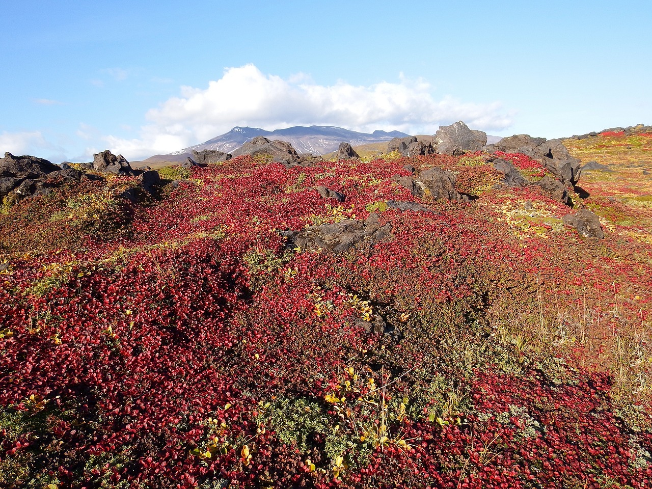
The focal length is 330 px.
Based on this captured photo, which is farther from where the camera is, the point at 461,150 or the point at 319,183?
the point at 461,150

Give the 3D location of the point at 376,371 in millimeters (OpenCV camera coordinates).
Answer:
(1566, 3912, 10297)

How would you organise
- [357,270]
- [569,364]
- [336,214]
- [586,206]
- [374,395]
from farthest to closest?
[586,206] → [336,214] → [357,270] → [569,364] → [374,395]

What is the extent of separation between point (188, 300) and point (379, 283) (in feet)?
26.7

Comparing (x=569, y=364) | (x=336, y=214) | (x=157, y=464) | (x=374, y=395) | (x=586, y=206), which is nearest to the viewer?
(x=157, y=464)

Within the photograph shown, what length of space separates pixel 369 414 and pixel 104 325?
8.73m

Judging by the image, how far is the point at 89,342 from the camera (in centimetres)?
1011

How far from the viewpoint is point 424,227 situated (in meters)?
20.3

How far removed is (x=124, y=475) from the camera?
262 inches

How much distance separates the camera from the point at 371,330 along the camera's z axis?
12.1 m

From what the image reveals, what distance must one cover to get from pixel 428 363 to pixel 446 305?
4.15 meters

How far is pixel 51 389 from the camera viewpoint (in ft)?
27.6

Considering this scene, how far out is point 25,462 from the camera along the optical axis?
648 cm

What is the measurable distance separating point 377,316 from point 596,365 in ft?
24.3

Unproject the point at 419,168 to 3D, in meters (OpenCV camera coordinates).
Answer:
(9.78, -7.92, 34.88)

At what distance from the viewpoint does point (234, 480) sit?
264 inches

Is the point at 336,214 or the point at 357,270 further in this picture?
the point at 336,214

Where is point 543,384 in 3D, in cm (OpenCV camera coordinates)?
(667, 431, 1023)

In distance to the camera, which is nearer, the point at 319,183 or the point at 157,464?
the point at 157,464

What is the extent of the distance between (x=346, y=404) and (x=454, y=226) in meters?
15.9

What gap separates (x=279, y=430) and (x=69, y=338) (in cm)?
732

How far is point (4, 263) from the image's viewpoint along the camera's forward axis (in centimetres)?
1412

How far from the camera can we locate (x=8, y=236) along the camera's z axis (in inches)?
795
